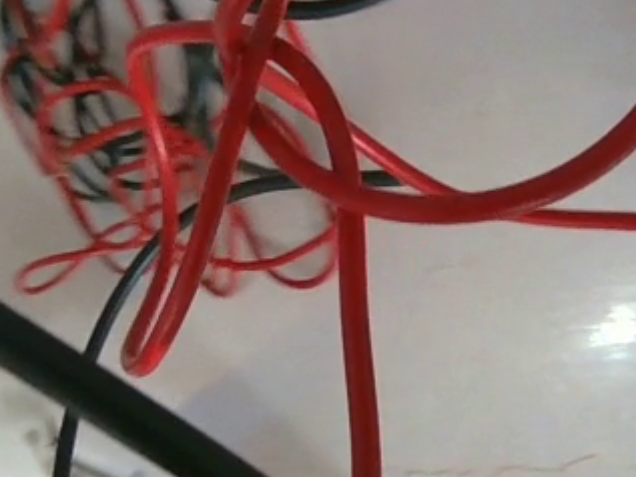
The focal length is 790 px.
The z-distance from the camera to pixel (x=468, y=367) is 22.4 cm.
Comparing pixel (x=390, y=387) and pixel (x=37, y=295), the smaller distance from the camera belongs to pixel (x=390, y=387).
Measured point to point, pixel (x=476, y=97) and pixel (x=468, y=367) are 8.4 cm apart.
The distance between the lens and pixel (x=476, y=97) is 17.5 cm.
